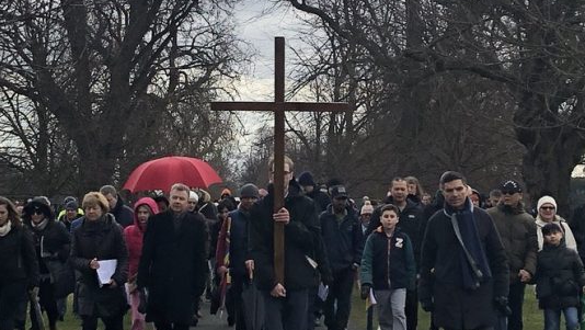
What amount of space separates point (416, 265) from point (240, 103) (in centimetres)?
463

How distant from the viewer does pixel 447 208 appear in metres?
8.49

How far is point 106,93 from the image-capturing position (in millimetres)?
30756

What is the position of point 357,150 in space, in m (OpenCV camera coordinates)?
(1.95, -0.43, 33.06)

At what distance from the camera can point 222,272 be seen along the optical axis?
12.7 m

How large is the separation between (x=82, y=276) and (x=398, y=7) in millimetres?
11781

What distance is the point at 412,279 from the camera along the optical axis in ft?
39.8

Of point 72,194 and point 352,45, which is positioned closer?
point 352,45

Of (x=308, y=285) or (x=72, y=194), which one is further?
(x=72, y=194)

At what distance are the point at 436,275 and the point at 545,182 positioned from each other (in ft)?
47.8

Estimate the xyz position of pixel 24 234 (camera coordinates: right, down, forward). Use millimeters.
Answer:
(-2837, 731, 11695)

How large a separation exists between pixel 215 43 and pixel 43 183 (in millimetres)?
7009

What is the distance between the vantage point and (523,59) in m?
17.1

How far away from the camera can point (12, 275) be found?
37.7 feet

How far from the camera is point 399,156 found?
97.1 ft

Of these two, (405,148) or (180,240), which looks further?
(405,148)

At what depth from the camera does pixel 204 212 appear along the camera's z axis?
720 inches

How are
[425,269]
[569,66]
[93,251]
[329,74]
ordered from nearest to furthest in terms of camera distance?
[425,269] → [93,251] → [569,66] → [329,74]

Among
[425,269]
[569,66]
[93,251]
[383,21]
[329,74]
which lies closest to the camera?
[425,269]

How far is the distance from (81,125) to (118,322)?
1889 cm

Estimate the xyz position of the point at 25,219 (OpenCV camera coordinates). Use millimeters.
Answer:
(-3247, 666, 13436)

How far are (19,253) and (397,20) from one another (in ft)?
37.2

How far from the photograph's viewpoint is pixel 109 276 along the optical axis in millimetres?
10680
